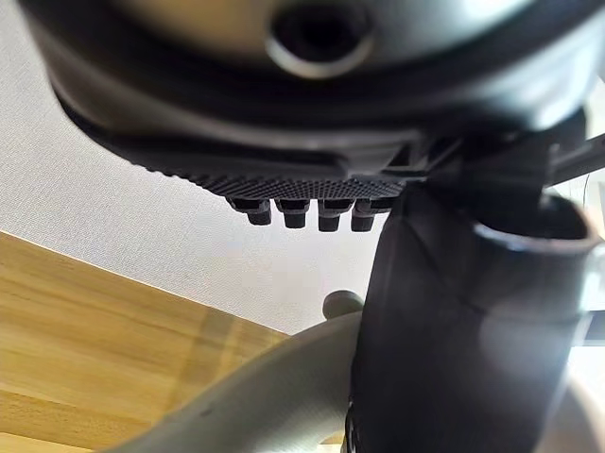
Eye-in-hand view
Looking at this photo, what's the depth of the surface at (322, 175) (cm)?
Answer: ~6.1 cm
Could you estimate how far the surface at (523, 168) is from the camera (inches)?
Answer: ~1.9 in
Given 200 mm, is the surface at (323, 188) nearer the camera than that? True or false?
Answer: true
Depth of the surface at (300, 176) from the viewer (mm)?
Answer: ~63 mm
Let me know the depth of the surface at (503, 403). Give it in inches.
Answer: ~1.9 in
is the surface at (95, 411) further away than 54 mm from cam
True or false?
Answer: true
